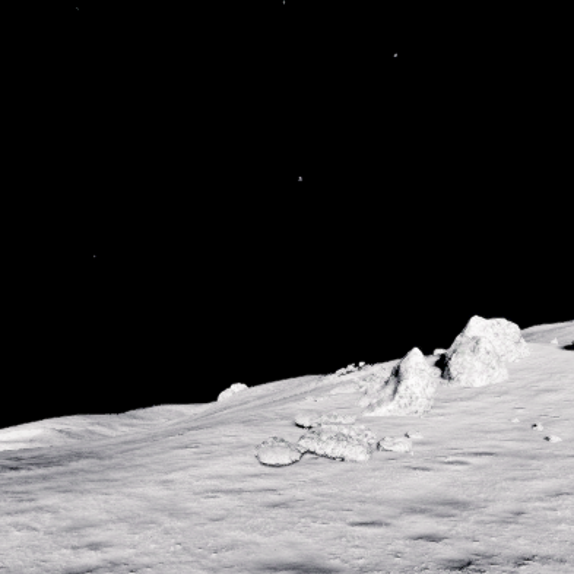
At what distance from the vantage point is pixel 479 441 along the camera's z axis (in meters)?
13.7

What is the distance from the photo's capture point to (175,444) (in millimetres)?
16063

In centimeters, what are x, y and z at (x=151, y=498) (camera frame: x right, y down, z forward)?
(-317, 501, 1035)

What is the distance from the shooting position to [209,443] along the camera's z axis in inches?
615

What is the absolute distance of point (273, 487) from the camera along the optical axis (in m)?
10.8

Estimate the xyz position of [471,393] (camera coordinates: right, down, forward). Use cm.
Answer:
(760, 457, 1899)

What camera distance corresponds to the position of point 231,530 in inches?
324

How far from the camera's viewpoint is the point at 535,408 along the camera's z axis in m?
16.4

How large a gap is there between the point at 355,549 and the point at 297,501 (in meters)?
2.72

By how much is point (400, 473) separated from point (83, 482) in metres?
8.63

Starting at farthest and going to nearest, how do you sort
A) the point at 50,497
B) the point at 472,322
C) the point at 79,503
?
the point at 472,322 → the point at 50,497 → the point at 79,503

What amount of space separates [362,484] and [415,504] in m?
1.62

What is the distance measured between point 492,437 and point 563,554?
7596mm

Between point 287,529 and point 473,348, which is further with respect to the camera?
point 473,348

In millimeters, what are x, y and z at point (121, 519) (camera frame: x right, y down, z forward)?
(-3409, 4855, 9116)

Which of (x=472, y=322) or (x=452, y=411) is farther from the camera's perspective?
(x=472, y=322)

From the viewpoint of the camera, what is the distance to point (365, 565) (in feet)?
21.8

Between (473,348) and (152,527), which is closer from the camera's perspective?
(152,527)

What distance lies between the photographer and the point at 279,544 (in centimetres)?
756

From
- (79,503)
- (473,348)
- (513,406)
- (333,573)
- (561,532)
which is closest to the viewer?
(333,573)

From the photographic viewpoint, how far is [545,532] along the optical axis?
25.2 ft

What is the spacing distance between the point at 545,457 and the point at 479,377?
805cm

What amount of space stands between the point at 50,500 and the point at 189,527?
4.46 m
